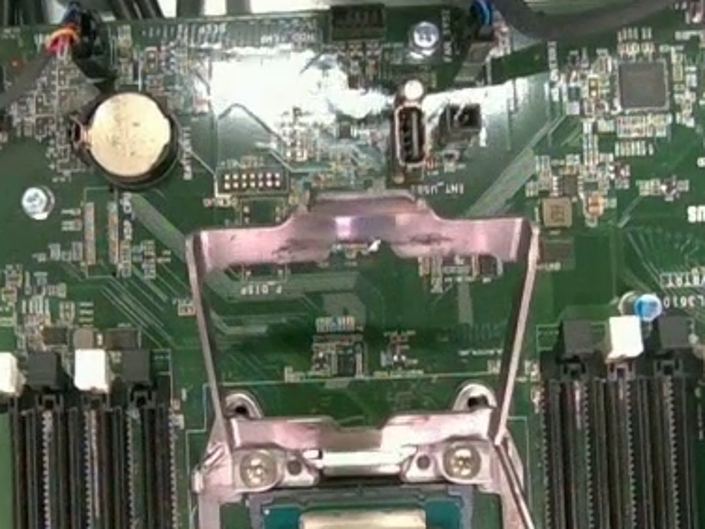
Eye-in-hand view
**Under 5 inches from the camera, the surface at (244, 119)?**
No.

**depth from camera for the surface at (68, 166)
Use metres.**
It's roughly 0.180 metres from the lens.

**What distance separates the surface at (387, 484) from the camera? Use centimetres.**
It's roughly 16.9 centimetres from the lens.

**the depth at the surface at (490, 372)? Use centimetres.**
Somewhere near 17.8 centimetres.

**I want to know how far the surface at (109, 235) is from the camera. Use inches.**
7.0 inches, roughly.

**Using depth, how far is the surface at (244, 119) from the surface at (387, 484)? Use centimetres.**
My estimate is 9.4 centimetres.

